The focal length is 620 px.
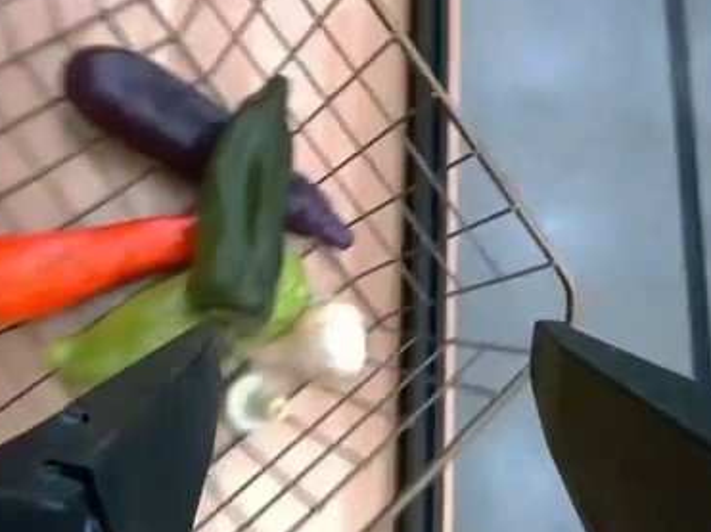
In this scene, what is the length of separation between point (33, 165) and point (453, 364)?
0.836 feet

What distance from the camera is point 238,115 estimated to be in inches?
11.29

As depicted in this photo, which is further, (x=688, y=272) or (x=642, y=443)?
(x=688, y=272)

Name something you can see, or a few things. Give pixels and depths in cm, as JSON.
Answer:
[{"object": "white garlic", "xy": [317, 347], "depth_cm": 30.8}, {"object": "carrot", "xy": [71, 263], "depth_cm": 27.1}, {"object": "lighter green vegetable", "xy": [127, 330], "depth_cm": 27.1}, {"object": "purple eggplant", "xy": [175, 127], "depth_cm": 29.5}, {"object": "dark green cucumber", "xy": [244, 196], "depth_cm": 27.5}]

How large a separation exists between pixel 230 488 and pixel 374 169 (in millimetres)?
198

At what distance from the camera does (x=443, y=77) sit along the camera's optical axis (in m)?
0.391

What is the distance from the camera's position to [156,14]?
1.120ft

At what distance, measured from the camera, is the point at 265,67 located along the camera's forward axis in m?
0.363

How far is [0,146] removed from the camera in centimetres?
29.8

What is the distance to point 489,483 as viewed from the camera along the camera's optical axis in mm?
1290

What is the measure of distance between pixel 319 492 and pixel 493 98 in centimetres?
125.2

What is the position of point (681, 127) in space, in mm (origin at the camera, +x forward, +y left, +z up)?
(1665, -840, 361)

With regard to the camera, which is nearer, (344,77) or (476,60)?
(344,77)

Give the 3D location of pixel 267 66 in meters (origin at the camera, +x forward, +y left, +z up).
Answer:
(0.364, 0.053, 0.119)

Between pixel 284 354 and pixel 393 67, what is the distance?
19.9 cm

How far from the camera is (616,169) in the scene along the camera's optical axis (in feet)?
5.067

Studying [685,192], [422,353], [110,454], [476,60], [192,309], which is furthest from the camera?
[685,192]

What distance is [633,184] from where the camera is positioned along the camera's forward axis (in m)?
1.557
